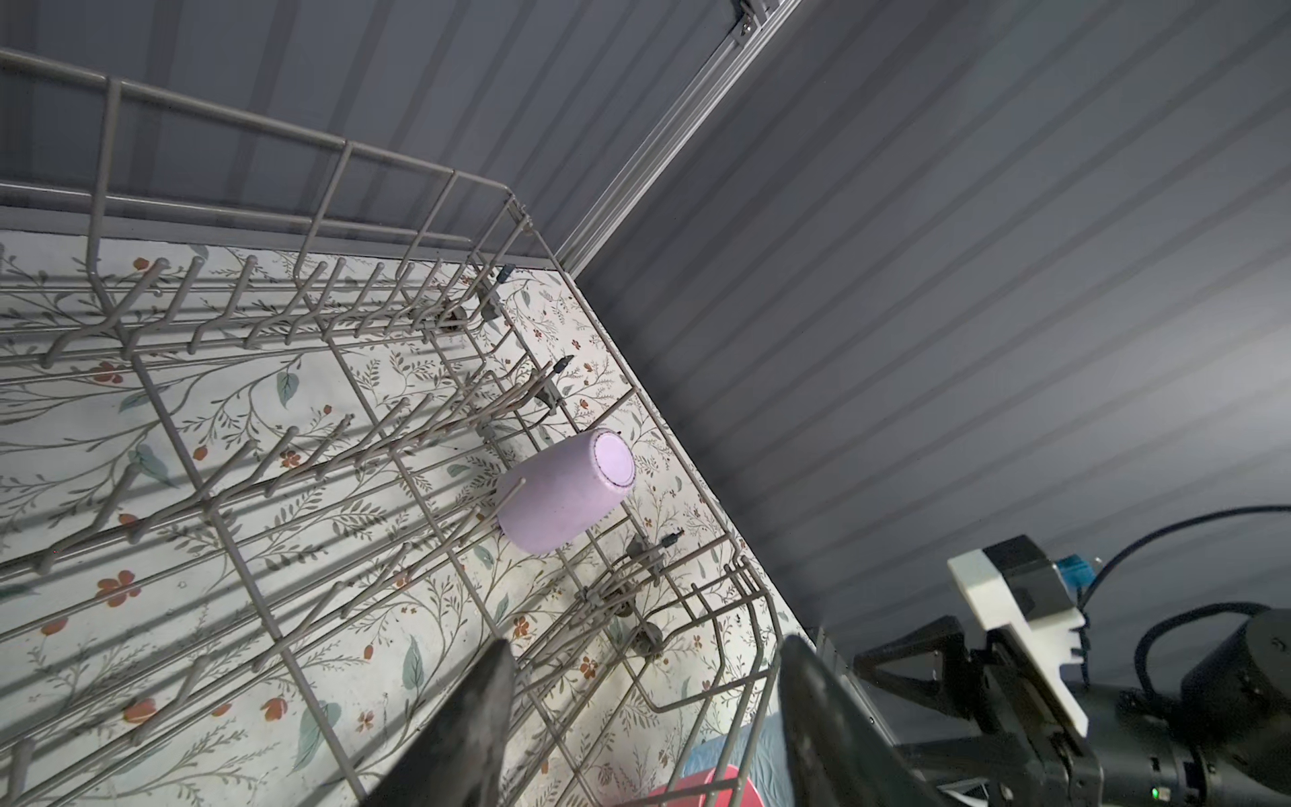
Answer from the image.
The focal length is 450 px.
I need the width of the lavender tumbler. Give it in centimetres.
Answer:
7 cm.
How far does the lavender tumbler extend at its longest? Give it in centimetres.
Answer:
12 cm.
